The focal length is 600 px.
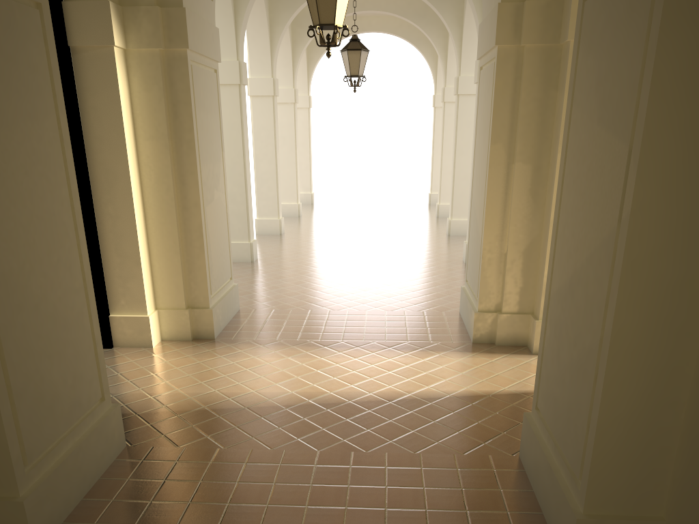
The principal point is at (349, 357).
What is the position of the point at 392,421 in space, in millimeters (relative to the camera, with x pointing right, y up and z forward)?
(423, -631, 5830)

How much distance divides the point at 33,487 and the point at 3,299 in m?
1.27

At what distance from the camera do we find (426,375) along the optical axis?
22.8ft

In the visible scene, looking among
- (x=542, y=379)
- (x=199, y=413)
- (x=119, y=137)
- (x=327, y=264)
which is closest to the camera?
(x=542, y=379)

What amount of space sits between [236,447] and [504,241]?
4.35 metres

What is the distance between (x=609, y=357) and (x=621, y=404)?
1.01ft

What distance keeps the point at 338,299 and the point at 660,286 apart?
284 inches

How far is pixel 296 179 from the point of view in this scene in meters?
19.9

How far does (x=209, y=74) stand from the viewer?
25.9ft

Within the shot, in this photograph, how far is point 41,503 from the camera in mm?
4067

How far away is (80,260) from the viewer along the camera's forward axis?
15.3 feet

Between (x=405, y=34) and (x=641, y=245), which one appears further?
(x=405, y=34)

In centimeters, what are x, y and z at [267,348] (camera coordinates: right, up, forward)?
(-107, 12, 785)

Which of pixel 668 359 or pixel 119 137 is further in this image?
pixel 119 137

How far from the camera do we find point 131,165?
7.19 metres

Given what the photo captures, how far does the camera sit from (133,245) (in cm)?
745

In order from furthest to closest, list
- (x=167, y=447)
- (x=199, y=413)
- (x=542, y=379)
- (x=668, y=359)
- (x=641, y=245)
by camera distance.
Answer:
(x=199, y=413)
(x=167, y=447)
(x=542, y=379)
(x=668, y=359)
(x=641, y=245)

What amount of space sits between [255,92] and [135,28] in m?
9.15

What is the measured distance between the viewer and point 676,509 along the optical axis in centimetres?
351

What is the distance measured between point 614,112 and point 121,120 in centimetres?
567

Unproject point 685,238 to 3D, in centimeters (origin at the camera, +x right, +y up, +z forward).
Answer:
(174, 62, 310)

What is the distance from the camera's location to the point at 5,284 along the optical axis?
3710mm

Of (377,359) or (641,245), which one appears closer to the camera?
(641,245)
